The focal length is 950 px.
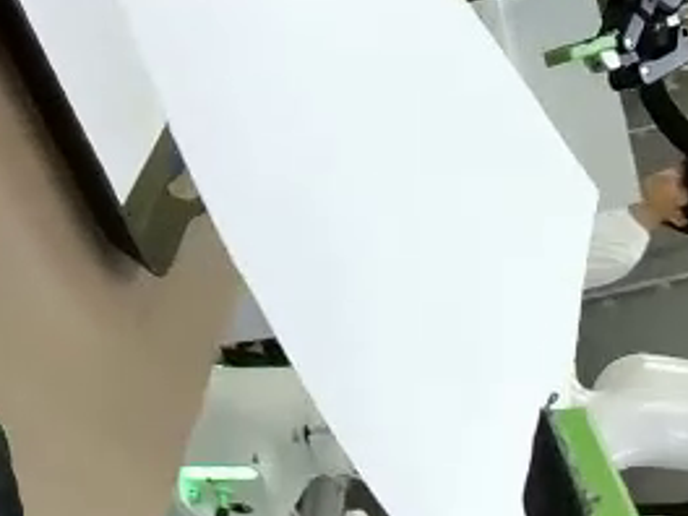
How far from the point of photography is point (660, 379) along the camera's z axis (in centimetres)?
88.3

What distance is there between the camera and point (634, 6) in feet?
1.688

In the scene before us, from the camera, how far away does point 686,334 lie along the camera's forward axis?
426.2 centimetres

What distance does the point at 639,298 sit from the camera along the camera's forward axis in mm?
4486

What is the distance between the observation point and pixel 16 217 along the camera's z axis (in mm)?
503

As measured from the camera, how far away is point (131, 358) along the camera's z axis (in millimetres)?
606

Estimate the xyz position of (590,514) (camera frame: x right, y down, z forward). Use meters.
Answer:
(0.034, 0.036, 0.125)

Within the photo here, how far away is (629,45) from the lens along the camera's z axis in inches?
20.27

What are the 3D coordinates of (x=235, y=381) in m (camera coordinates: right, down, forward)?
(-0.105, 0.124, 0.925)

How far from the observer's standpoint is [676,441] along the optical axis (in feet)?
2.878

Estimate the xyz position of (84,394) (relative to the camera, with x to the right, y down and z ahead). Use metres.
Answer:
(-0.152, 0.084, 0.542)

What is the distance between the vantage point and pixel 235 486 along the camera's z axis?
2.976 feet
